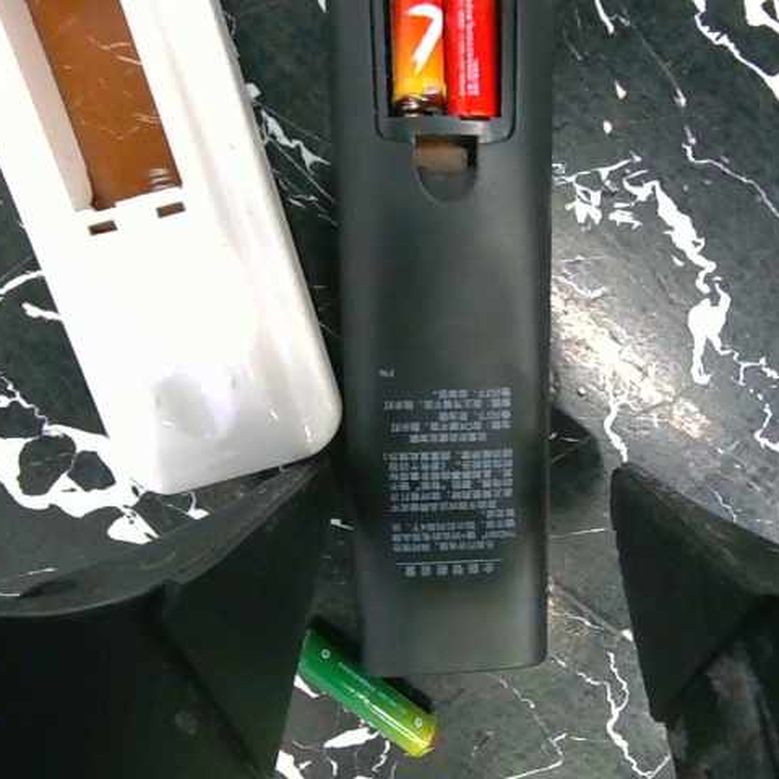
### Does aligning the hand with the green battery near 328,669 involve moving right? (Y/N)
N.

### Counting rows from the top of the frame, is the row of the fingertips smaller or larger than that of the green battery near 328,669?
Smaller.

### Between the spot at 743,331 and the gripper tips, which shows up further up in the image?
The spot at 743,331.

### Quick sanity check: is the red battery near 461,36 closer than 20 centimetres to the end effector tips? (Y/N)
Y.

